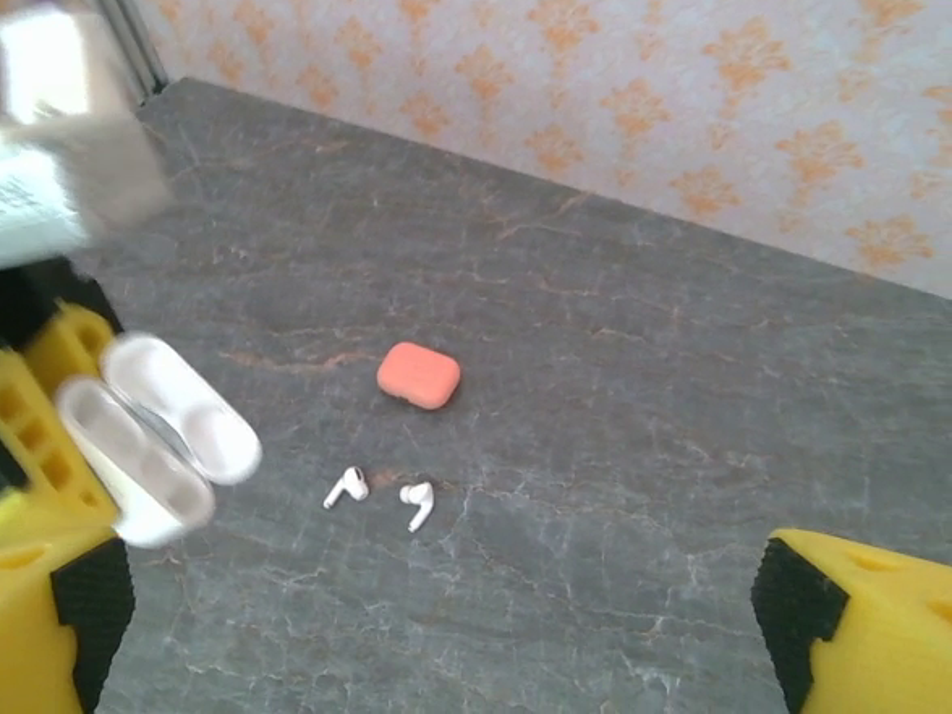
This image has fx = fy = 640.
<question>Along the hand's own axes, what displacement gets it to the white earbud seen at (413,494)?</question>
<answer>left 1.8 centimeters, down 21.8 centimeters and forward 26.2 centimeters</answer>
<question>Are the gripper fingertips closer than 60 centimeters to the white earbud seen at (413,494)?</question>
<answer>yep</answer>
